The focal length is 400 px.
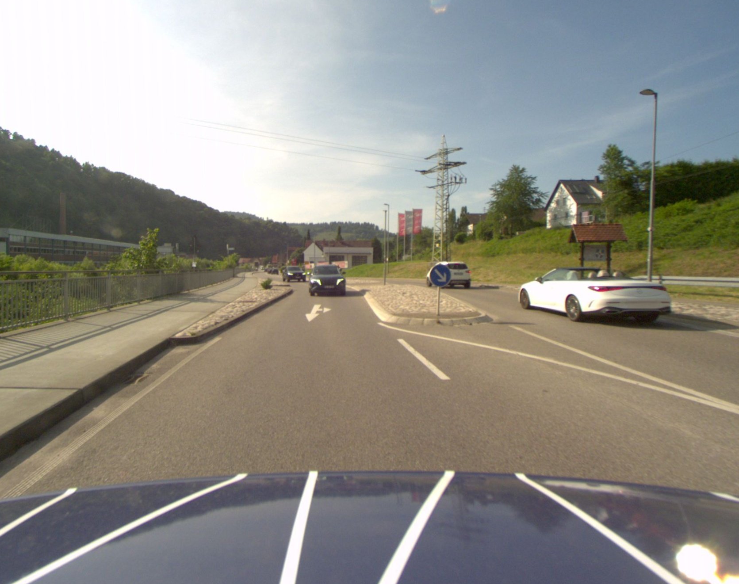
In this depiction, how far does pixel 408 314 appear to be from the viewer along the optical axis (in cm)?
1182

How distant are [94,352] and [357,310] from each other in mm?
8961

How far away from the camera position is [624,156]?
54.8 meters

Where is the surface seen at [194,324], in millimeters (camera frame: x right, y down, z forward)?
(-4630, 860, 10025)

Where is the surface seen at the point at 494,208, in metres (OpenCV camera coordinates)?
(23.07, -16.16, 81.02)

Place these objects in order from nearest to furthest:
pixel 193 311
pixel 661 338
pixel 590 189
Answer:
1. pixel 661 338
2. pixel 193 311
3. pixel 590 189

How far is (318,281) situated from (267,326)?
9.32 metres

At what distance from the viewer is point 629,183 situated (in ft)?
183

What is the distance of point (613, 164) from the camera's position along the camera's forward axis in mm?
55233

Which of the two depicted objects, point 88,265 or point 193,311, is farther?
point 88,265

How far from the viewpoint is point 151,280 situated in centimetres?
1445

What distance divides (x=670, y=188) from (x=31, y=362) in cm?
6735

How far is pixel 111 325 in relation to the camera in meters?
9.31

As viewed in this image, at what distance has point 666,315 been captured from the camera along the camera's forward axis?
8.82 metres

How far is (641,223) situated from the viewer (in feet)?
146

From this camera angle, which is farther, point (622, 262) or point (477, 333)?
point (622, 262)

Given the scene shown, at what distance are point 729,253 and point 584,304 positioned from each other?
28197 mm

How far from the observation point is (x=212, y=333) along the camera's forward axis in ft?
29.8

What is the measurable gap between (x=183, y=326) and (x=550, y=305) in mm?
10065

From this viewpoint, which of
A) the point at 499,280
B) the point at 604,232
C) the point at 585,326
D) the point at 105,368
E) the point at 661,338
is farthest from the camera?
the point at 499,280

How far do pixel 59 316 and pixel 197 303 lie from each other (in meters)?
6.57

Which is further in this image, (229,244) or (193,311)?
(229,244)

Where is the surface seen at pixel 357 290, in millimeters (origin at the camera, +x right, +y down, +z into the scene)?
(-926, -130, 24070)
